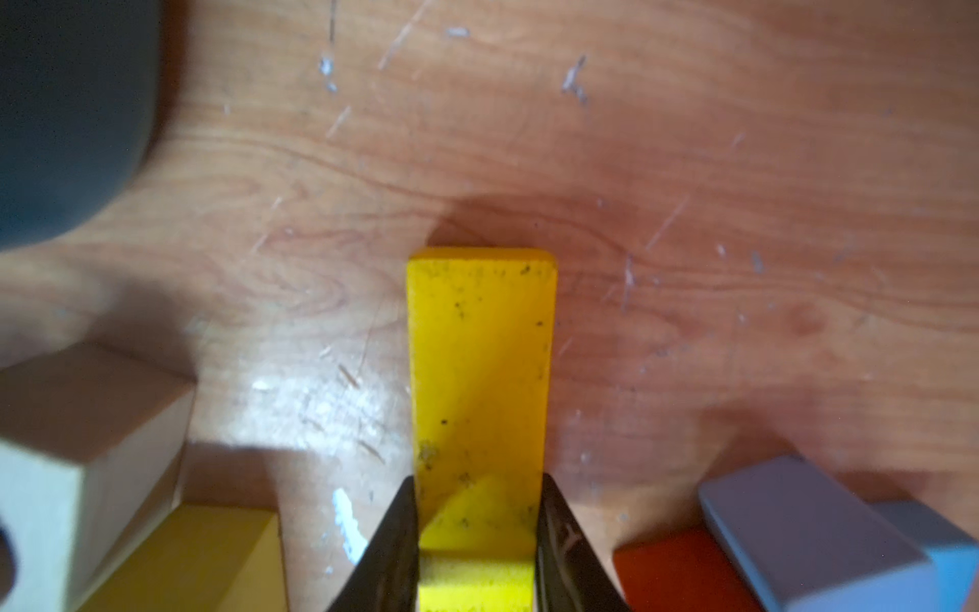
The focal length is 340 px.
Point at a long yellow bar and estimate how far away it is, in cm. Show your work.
Pixel: (481, 294)
Edges: (414, 430), (544, 430)
Size in pixels = 544 - 414 = 130 px
Actual size: about 2.8 cm
Depth = focal length * actual size / size in pixels = 340 * 2.8 / 130 = 7.3 cm
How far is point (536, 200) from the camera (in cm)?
8.0
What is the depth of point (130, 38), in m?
0.061
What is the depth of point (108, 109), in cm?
6.2
